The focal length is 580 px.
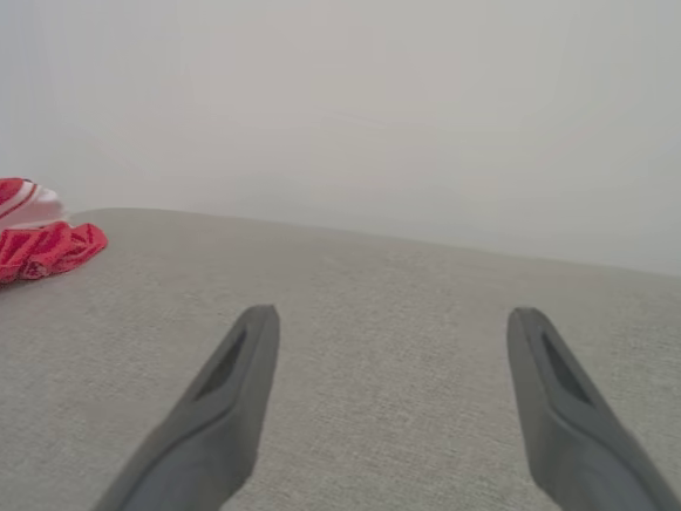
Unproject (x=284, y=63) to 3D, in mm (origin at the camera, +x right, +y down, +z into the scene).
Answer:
(-62, -216, 652)

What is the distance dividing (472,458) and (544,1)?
0.412 m

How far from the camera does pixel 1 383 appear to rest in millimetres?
380

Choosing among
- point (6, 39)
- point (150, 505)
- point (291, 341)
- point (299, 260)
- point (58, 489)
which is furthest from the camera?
point (6, 39)

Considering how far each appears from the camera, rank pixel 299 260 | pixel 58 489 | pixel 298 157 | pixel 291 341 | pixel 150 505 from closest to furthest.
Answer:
1. pixel 150 505
2. pixel 58 489
3. pixel 291 341
4. pixel 299 260
5. pixel 298 157

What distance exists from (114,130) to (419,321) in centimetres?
63.0

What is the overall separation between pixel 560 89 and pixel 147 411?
1.450ft

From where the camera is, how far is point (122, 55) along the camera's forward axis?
0.759 meters

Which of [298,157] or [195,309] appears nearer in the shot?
[195,309]

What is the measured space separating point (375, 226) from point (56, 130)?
52.8 centimetres

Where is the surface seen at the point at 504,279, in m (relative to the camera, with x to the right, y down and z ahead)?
(0.119, 0.017, 0.415)

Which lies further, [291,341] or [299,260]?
[299,260]

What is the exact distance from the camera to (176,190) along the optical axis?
0.835 m

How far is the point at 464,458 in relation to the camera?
27.4 cm

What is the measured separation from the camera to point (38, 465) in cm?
31.6

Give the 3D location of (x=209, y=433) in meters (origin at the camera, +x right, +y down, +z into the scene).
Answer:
(-0.018, 0.025, 0.086)

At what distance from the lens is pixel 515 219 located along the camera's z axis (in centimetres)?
61.6

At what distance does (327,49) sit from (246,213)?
261 mm

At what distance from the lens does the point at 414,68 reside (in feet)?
1.921

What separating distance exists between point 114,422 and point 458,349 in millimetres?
195

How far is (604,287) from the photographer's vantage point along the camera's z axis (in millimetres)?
393

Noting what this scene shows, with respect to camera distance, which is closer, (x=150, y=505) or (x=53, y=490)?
(x=150, y=505)

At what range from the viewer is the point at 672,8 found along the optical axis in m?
0.457
